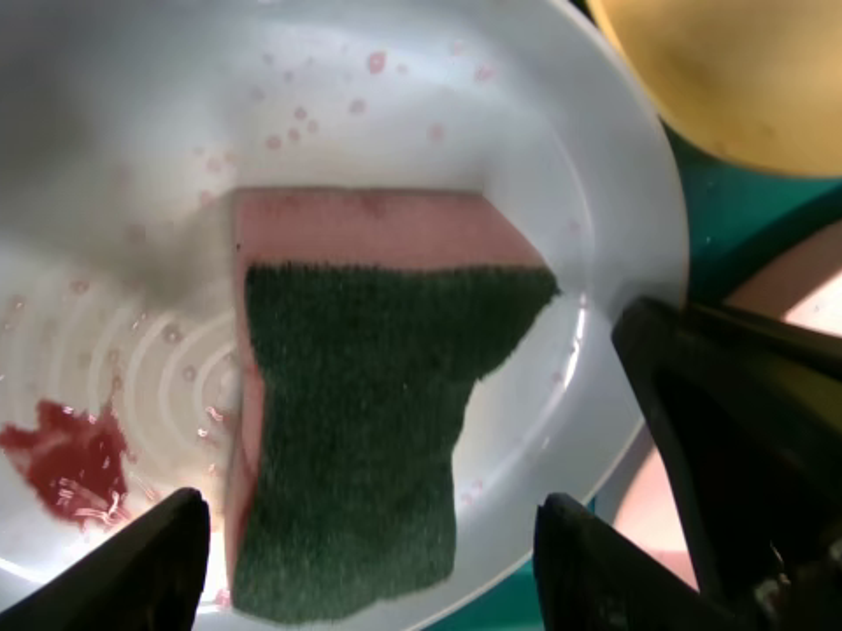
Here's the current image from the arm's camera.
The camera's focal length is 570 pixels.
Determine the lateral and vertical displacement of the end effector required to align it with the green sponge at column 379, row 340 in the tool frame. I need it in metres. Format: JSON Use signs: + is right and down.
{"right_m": 0.002, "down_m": -0.026}
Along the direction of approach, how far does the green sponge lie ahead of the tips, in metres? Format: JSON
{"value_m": 0.014}
